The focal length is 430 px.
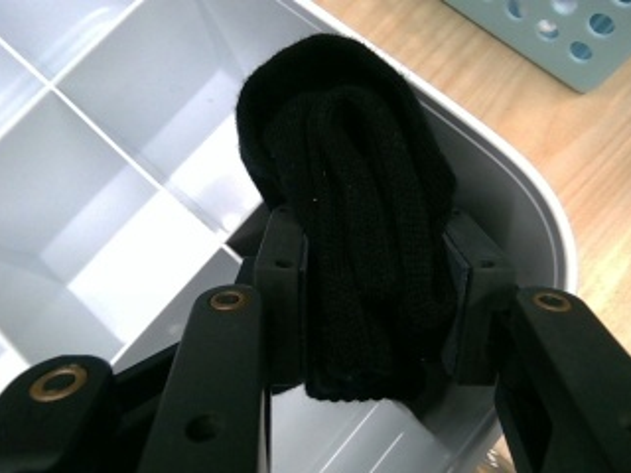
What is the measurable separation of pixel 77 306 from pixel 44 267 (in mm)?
23

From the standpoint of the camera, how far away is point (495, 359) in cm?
8.0

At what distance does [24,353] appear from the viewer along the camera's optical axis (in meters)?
0.123

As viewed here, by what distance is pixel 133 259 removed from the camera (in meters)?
0.183

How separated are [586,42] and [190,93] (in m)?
0.159

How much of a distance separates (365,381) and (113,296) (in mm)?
133

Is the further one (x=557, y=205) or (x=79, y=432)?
(x=557, y=205)

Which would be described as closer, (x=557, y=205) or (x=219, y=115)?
(x=557, y=205)

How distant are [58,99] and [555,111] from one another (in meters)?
0.190

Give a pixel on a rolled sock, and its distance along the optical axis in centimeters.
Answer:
[353,227], 8.2 centimeters

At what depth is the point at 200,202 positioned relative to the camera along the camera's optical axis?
0.606ft

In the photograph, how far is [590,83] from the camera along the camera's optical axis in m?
0.168

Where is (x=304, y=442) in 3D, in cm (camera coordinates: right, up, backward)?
(-0.4, -7.6, -15.8)

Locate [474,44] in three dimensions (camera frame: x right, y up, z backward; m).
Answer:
(0.071, 0.086, -0.188)

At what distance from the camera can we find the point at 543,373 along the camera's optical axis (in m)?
0.060

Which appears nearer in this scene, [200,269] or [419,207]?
[419,207]

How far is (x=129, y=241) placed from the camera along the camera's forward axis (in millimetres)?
185

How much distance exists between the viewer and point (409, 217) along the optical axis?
3.27 inches
